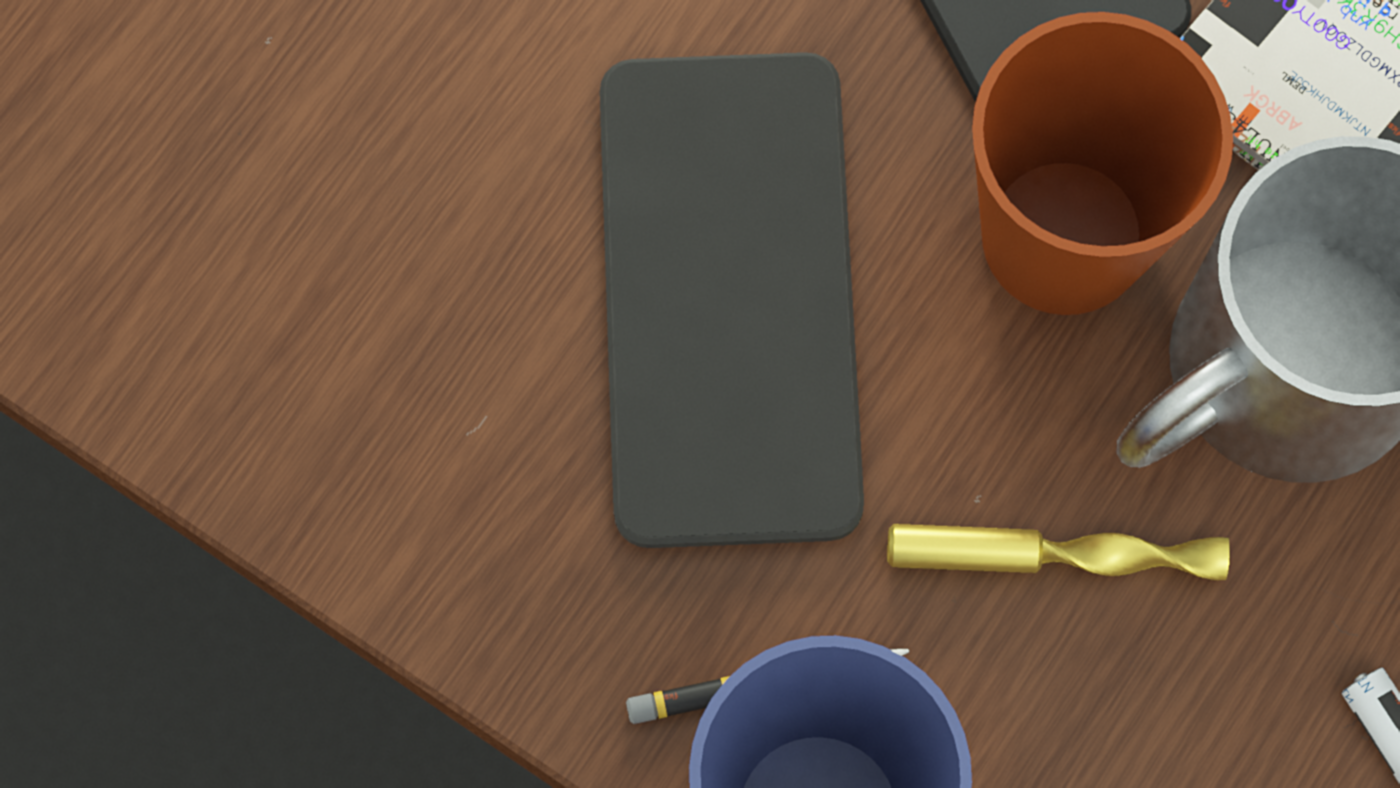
Question: Between the spot at pixel 1041,538 and the mug at pixel 1301,314, how far is it?
Answer: The 3D distance between the mug at pixel 1301,314 and the spot at pixel 1041,538 comes to 11.1 cm.

Question: Which is closer to where the photo was taken from, the mug at pixel 1301,314 or the spot at pixel 318,735?
Answer: Depth-wise, of the mug at pixel 1301,314 and the spot at pixel 318,735, the nearer is the mug at pixel 1301,314.

Question: Distance of the phone at pixel 729,301 from the lens?
Answer: The distance from the camera to the phone at pixel 729,301 is 90.6 cm.

Question: What's the distance from my viewpoint to the cup at pixel 1094,157?
Answer: In camera coordinates, the cup at pixel 1094,157 has a depth of 91.6 cm.

Question: From where this photo was taken, how far away is the spot at pixel 616,250?
Answer: Along the camera's viewing axis, the spot at pixel 616,250 is 91.1 cm out.

Question: What's the camera's distance to the spot at pixel 541,443?
Answer: From the viewpoint of this photo, the spot at pixel 541,443 is 90.3 cm away.

